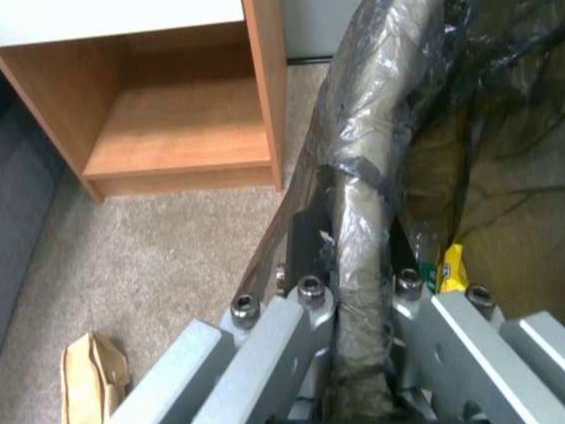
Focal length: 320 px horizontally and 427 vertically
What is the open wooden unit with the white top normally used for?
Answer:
It is normally used for storing things or keeping them on a shelf.
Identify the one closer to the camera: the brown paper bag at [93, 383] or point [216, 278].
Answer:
The brown paper bag at [93, 383] is closer to the camera.
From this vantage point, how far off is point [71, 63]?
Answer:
The camera is 612 millimeters from point [71, 63].
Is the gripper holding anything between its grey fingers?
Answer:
Nothing clearly visible
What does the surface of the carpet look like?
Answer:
It has a speckled, mottled beige-grey texture.
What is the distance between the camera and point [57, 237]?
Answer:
661 millimeters or so.
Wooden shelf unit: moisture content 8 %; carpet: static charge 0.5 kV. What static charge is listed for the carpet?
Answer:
0.5 kV
